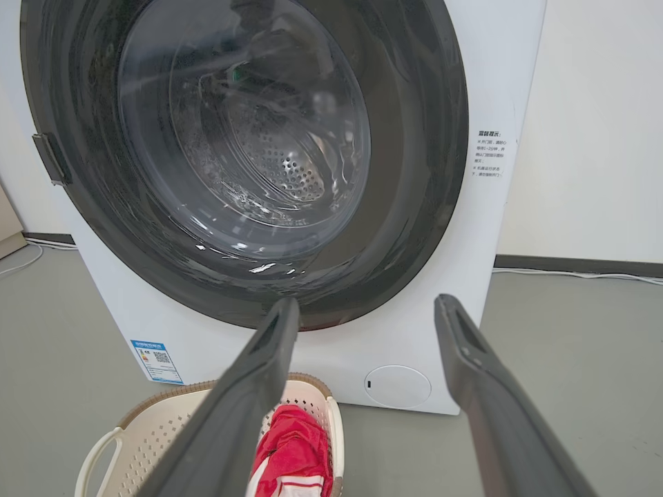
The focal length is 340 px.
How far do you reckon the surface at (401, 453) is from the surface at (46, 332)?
The distance is about 897 millimetres.
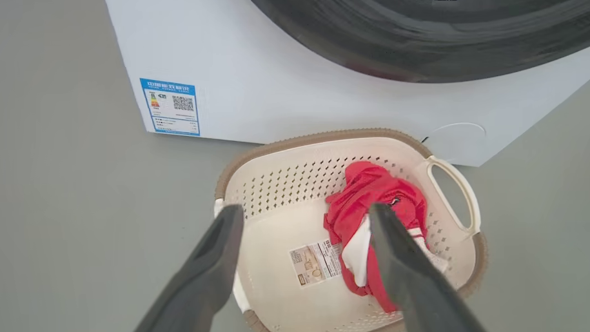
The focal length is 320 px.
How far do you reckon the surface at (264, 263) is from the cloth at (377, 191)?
The distance is about 185 millimetres.
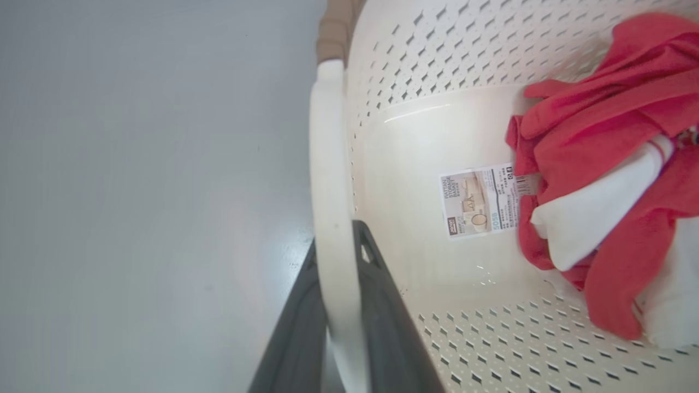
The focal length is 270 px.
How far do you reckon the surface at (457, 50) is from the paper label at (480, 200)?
The distance is about 124 millimetres.
